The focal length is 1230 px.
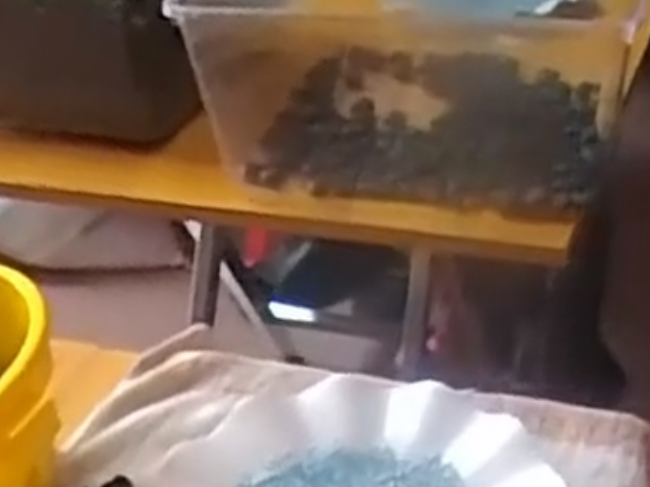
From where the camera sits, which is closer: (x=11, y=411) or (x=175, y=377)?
(x=11, y=411)

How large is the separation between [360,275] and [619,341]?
34.1 centimetres

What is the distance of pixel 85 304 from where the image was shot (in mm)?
1760

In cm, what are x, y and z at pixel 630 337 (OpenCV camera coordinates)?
(37.2, 11.5, 149.3)

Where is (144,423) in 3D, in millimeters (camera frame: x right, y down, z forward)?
(-93, 93, 628)

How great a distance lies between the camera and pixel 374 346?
1436mm

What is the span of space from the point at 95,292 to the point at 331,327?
476mm

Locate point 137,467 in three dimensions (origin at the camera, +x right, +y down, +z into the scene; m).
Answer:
(-0.094, 0.112, 0.613)

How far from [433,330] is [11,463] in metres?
0.959

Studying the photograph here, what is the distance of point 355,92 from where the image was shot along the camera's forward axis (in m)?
1.021

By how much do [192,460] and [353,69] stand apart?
51.1 cm

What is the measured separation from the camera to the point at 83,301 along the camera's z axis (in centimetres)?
175.9

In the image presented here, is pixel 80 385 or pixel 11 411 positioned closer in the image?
pixel 11 411

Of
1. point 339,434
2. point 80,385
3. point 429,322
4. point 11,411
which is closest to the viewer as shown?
point 11,411

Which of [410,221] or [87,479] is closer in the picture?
[87,479]

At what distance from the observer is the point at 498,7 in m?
1.154

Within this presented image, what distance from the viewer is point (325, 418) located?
24.15 inches

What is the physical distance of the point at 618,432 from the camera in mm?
608

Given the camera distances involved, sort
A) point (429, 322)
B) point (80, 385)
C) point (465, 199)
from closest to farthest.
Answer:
point (80, 385)
point (465, 199)
point (429, 322)

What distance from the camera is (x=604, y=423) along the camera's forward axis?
24.17 inches

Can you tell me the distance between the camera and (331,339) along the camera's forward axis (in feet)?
4.654

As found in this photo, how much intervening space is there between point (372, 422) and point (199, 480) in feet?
0.318

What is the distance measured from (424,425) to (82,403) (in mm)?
216
